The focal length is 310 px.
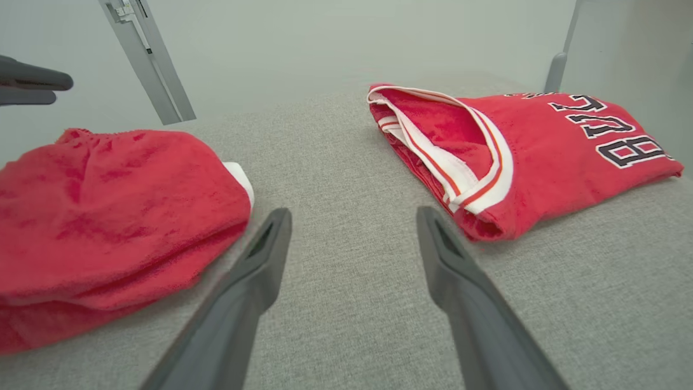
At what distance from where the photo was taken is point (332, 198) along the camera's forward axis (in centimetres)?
25.4

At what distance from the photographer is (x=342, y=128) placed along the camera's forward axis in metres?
0.344

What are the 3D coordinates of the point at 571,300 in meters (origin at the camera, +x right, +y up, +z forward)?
(0.132, -0.062, 0.183)

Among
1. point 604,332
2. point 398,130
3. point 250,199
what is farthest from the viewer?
point 398,130

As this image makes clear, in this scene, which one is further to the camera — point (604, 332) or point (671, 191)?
point (671, 191)

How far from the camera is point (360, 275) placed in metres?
0.202

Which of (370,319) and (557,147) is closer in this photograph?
(370,319)

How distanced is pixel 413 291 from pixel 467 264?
118 millimetres

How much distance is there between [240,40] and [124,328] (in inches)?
24.48

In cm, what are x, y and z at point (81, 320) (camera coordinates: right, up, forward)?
(-15.4, -7.3, 17.5)

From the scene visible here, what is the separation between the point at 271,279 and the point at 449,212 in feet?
0.564

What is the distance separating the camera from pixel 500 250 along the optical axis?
0.209 meters

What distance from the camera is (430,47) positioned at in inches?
29.50

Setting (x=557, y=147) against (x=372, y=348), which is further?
(x=557, y=147)

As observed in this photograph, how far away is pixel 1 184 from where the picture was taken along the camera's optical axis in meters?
0.168

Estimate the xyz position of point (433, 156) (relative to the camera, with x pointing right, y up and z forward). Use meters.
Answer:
(0.070, 0.031, 0.255)

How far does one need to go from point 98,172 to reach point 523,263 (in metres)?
0.270

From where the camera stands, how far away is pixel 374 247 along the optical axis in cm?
21.6

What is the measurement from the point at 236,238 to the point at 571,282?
22.0 centimetres

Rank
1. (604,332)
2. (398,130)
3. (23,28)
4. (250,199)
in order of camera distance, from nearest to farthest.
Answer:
(604,332) < (250,199) < (398,130) < (23,28)

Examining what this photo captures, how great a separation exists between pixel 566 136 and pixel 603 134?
3.6 centimetres

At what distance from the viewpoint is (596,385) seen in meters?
0.154

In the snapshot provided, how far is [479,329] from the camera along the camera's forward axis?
0.068 m
